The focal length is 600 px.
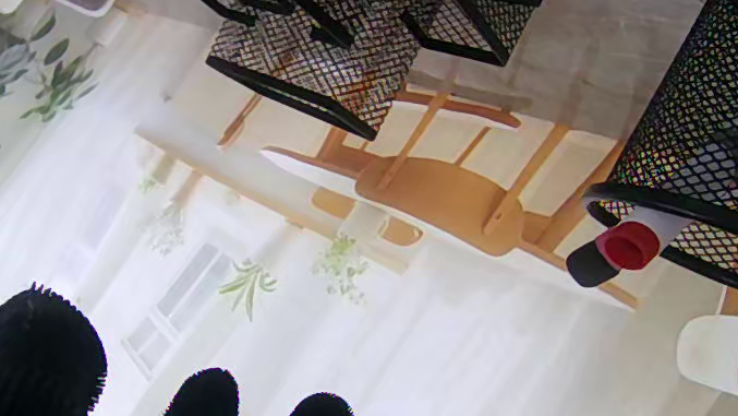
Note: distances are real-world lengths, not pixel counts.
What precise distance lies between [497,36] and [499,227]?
0.214m

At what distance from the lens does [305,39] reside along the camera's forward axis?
12.70 inches

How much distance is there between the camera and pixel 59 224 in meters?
0.804

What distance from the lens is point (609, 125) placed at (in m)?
0.462

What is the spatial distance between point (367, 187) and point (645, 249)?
39.5 cm

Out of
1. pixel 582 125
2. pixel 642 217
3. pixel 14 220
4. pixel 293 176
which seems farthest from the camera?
pixel 14 220

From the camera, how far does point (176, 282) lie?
65.1 centimetres

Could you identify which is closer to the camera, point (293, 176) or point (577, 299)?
point (577, 299)

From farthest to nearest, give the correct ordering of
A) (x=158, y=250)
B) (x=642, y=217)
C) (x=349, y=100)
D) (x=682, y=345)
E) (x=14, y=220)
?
(x=14, y=220), (x=158, y=250), (x=682, y=345), (x=349, y=100), (x=642, y=217)

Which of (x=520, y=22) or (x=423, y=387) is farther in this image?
(x=423, y=387)

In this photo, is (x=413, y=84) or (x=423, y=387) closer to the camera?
(x=423, y=387)

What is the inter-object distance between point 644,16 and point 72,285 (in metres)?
0.710

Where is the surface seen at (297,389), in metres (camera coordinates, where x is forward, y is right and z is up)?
(0.490, -0.061, -0.154)

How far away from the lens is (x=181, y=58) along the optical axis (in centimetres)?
83.4

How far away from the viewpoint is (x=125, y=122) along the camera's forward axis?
83.0 centimetres

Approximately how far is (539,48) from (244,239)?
1.178 ft

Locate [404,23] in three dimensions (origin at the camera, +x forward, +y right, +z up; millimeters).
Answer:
(326, 17, 94)

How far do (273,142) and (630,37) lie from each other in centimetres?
43.6

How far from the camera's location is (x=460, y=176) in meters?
0.531

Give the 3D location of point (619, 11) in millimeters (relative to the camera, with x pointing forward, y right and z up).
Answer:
(307, 114, 89)

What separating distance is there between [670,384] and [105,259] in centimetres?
64.1

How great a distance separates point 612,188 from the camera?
8.18 inches

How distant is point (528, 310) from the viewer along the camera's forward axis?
44.5 cm
